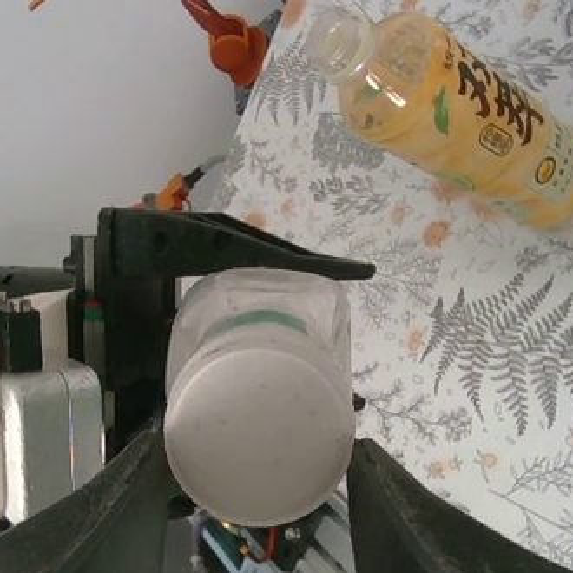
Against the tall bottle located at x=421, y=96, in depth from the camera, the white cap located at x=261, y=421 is closer.
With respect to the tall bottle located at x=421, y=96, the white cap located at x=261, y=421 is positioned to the left in the frame.
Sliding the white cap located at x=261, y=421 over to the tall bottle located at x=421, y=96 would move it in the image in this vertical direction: up.
